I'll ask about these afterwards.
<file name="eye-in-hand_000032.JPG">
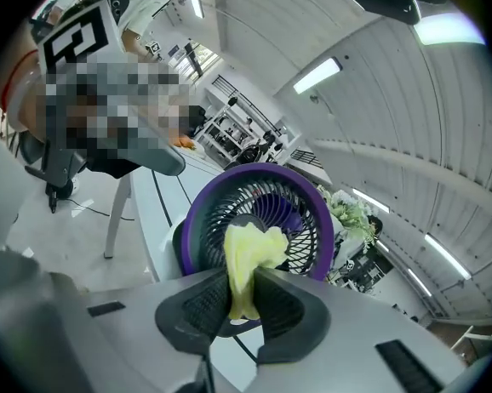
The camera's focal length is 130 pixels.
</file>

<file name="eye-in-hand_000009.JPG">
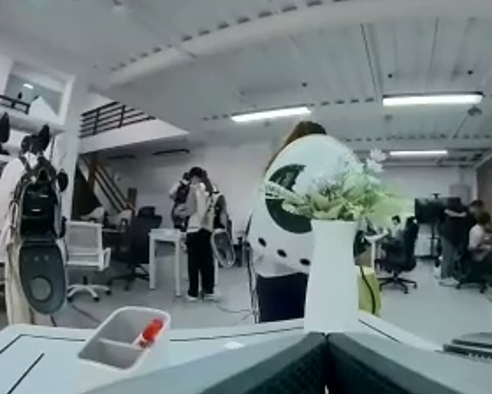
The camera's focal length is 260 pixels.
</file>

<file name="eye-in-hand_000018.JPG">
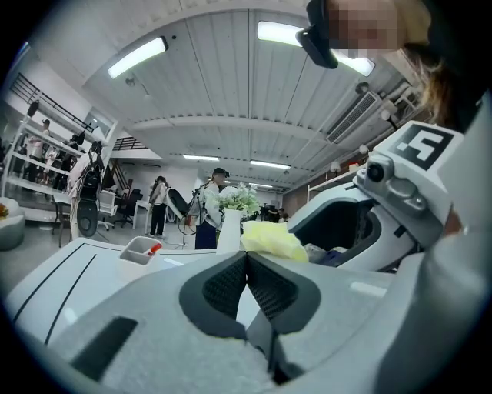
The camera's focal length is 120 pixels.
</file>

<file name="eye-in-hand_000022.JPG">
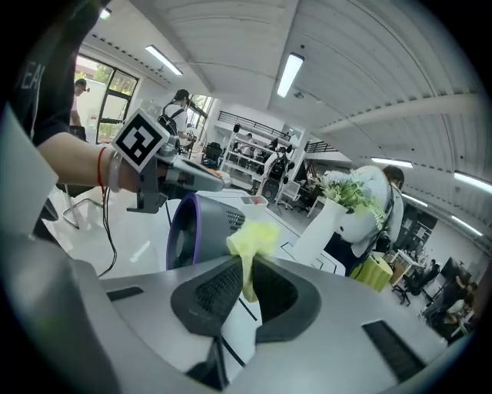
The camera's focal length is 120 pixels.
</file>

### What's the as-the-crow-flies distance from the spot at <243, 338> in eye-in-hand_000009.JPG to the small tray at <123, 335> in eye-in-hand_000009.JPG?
Close to 0.227 metres.

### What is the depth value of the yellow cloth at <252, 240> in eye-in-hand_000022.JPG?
I'd estimate 0.101 metres.

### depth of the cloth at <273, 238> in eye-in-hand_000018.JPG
That's 0.085 metres.

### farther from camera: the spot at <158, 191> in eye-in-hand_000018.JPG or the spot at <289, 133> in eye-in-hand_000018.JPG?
The spot at <158, 191> in eye-in-hand_000018.JPG, it's more distant.

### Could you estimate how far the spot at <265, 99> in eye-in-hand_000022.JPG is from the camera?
The depth is 2.797 metres.

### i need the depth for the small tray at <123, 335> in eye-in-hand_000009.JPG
About 0.389 metres.

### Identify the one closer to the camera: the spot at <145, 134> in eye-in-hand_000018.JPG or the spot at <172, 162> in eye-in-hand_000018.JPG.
The spot at <145, 134> in eye-in-hand_000018.JPG is closer to the camera.

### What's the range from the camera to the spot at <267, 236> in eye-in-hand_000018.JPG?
About 0.087 metres.

